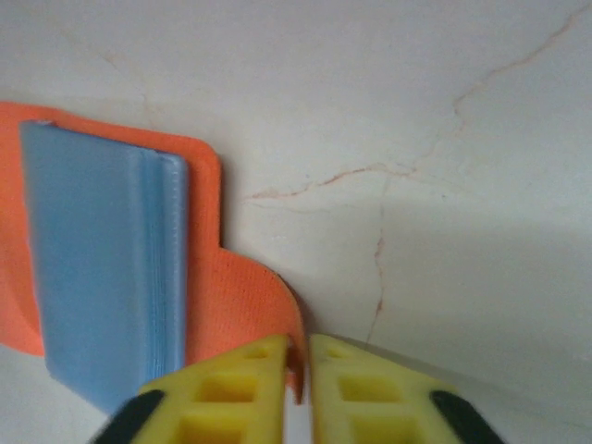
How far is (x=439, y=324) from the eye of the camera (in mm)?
86

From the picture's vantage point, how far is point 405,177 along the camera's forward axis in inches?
3.21

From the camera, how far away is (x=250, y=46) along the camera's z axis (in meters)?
0.089

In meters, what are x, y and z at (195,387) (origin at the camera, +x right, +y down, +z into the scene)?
(-0.018, 0.030, 0.066)

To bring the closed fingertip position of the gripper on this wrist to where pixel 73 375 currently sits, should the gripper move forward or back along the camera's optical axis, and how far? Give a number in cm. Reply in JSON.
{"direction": "forward", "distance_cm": 4.1}

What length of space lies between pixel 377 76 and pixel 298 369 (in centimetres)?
7.6

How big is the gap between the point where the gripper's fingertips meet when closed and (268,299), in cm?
1.7

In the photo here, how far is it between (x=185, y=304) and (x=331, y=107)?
69 mm

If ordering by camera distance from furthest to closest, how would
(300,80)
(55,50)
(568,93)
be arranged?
(55,50)
(300,80)
(568,93)

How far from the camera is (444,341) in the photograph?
0.087 meters

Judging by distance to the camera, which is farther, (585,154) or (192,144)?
(192,144)

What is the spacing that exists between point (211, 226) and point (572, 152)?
0.277 ft

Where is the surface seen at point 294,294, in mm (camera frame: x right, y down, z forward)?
(0, 20, 101)

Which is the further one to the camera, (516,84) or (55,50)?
(55,50)

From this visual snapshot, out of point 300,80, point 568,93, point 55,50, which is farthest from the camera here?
point 55,50

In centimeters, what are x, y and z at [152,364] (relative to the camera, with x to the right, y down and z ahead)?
(-4.4, 4.4, 11.2)

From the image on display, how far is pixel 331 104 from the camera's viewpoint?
0.276ft

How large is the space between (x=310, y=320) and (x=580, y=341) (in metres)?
0.061

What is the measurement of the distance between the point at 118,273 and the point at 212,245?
0.102 ft

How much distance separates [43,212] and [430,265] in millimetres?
121

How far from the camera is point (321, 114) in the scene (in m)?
0.086

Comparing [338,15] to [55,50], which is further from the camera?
[55,50]

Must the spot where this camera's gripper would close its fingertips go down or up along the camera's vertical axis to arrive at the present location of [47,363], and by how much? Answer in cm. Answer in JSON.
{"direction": "down", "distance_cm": 2.2}

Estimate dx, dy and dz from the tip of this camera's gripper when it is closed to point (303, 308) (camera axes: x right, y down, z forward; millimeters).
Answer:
(1, -10, 7)

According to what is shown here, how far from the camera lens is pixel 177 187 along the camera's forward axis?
0.096m

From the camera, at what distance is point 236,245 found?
106 millimetres

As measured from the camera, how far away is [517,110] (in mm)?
70
